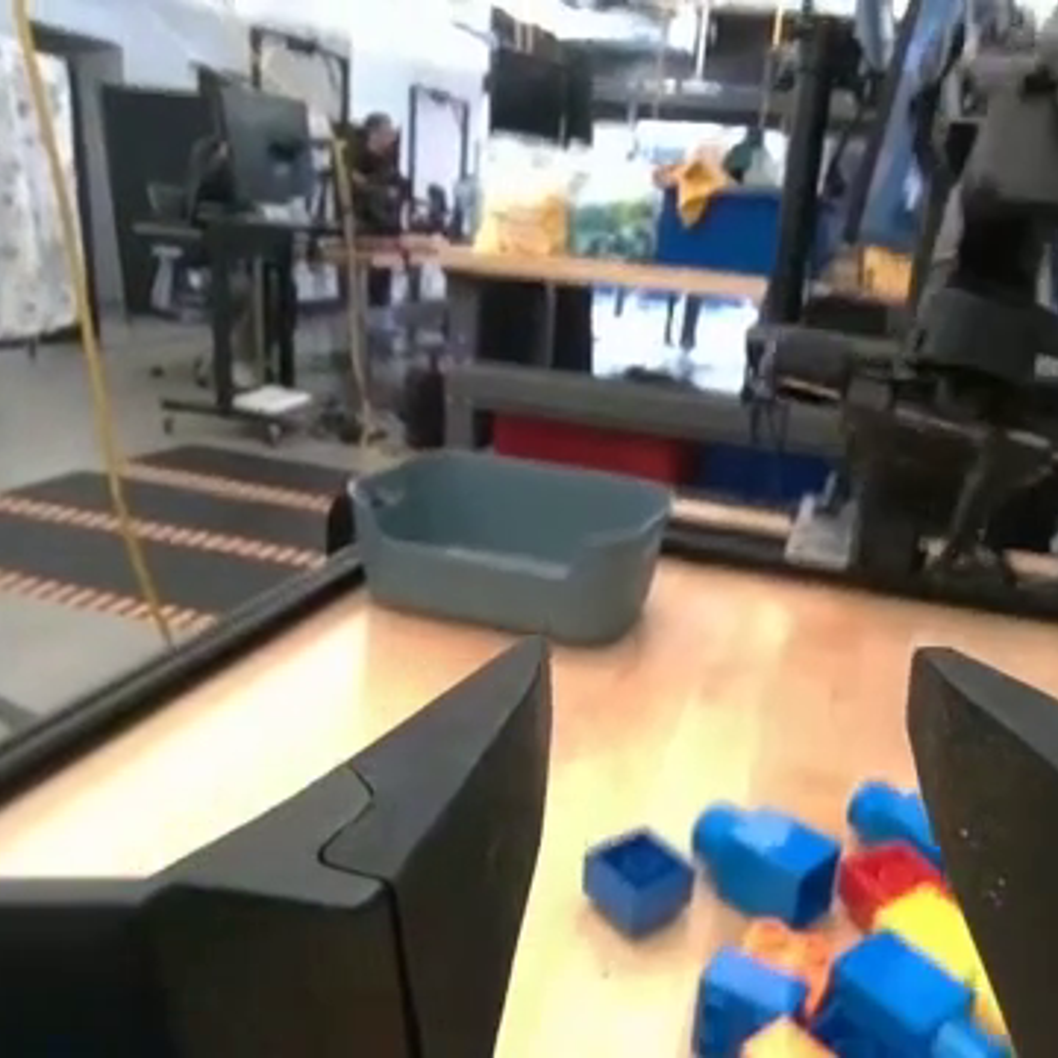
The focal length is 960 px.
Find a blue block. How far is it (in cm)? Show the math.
Pixel: (639, 877)
Endpoints: (602, 844), (675, 917)
Size in the image = sqrt((675 - 602)**2 + (917 - 844)**2) = 103 px
True size ~ 3.9 cm
Distance from the camera = focal length * true size / size in the image = 960 * 3.9 / 103 = 36.3 cm
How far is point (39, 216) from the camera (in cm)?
522.8
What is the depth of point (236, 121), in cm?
387.3
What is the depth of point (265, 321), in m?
4.320
